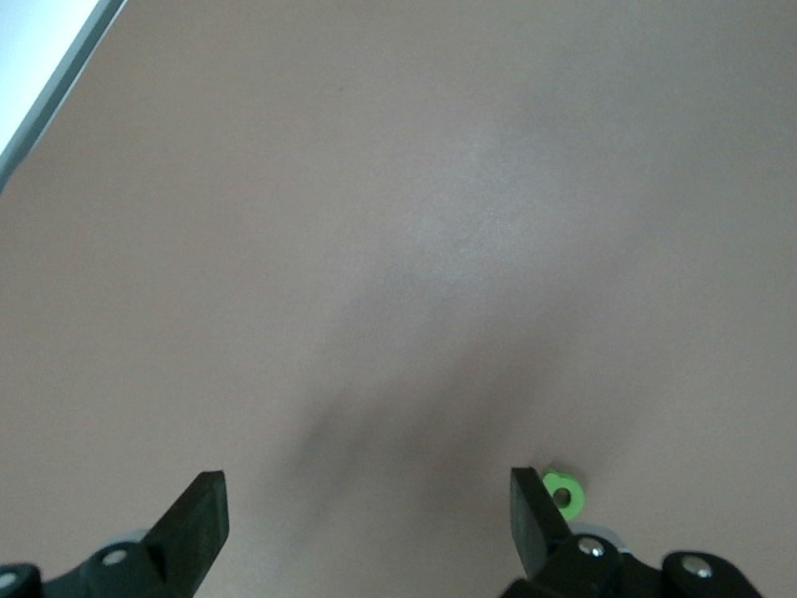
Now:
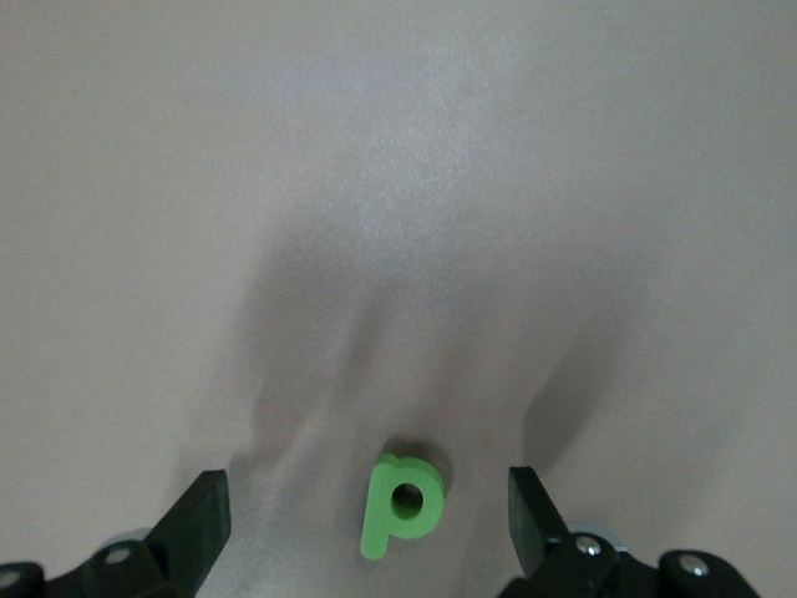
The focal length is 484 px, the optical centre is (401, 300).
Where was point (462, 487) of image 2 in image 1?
[586, 496]
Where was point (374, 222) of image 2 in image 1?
[568, 335]
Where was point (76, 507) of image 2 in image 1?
[356, 461]
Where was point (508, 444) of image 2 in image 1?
[619, 476]
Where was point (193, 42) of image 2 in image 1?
[486, 214]
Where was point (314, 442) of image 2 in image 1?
[505, 452]
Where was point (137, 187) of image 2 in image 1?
[436, 287]
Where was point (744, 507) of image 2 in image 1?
[753, 545]
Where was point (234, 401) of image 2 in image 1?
[464, 419]
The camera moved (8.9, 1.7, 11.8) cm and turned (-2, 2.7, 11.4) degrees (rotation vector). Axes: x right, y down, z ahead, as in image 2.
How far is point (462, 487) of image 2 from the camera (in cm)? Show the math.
In image 1: (586, 496)
Lens distortion: small
With the camera's turn undone = (586, 496) rotated by (2, -2.7, -11.4) degrees = (591, 437)
Parallax in x = 591 - 462 = 129 px
Pixels from centre = 591 - 401 = 190 px
Depth = (focal length × move right - pixels from centre × move ahead) / parallax = (484 × 8.9 - 190 × 11.8) / 129 = (4307.6 - 2242) / 129 = 2065.6 / 129 = 16.0 cm
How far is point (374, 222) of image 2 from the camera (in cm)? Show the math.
In image 1: (568, 335)
Lens distortion: small
With the camera's turn undone = (568, 335) rotated by (2, -2.7, -11.4) degrees = (545, 287)
Parallax in x = 545 - 374 = 171 px
Pixels from centre = 545 - 401 = 144 px
Depth = (focal length × move right - pixels from centre × move ahead) / parallax = (484 × 8.9 - 144 × 11.8) / 171 = (4307.6 - 1699.2) / 171 = 2608.4 / 171 = 15.3 cm
